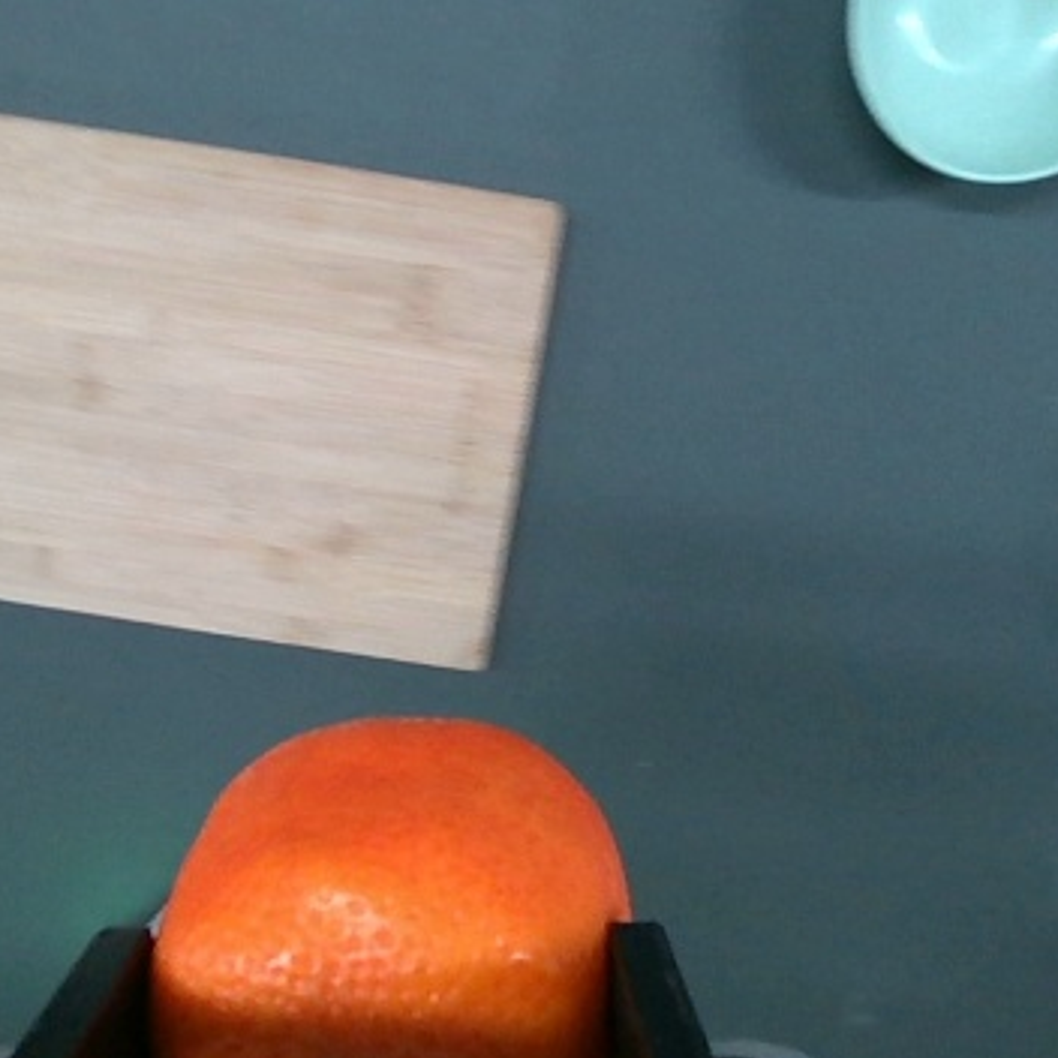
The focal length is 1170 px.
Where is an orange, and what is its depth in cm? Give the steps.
Pixel: (383, 978)
Edge pixels: (153, 1024), (627, 959)
Size in the image = sqrt((627 - 153)^2 + (1024 - 959)^2) = 478 px
Actual size: about 5.8 cm
Distance = focal length * actual size / size in the image = 1170 * 5.8 / 478 = 14.2 cm
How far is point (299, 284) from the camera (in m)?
0.541
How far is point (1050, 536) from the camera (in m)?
0.587
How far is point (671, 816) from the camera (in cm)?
65.8
